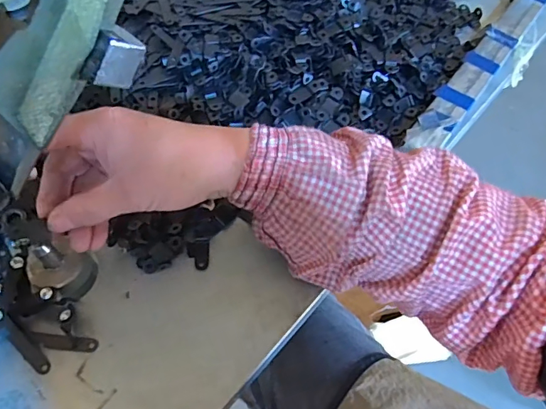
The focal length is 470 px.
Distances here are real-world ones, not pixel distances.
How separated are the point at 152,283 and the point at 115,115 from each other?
0.131 meters

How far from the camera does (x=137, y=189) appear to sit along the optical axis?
0.279 meters

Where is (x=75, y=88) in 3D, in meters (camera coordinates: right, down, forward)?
(-0.081, -0.048, 0.192)

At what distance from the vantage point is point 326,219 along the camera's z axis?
28.3cm

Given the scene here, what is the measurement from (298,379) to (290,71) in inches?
12.43

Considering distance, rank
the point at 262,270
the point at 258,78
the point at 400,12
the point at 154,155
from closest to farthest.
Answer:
the point at 154,155 < the point at 262,270 < the point at 258,78 < the point at 400,12

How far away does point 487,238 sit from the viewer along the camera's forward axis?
0.285 meters

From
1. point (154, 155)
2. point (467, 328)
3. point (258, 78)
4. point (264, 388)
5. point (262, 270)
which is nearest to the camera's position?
point (154, 155)

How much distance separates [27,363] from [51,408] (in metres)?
0.034

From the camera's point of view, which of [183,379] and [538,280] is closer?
[538,280]

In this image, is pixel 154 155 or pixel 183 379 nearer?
pixel 154 155

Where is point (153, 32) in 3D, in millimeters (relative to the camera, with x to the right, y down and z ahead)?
(-109, -157, 421)

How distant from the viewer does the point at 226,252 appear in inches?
14.02

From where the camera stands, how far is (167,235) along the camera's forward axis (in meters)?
0.348

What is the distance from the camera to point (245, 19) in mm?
440

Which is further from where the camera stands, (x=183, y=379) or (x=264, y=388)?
(x=264, y=388)

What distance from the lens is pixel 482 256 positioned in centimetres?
28.3

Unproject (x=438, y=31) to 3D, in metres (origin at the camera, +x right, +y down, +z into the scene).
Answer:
(0.170, -0.178, 0.476)

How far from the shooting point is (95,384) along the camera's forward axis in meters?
0.310

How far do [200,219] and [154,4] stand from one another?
22.2cm

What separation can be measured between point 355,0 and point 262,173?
291 mm

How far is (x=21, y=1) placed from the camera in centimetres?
15.8

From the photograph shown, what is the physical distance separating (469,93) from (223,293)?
27.8cm
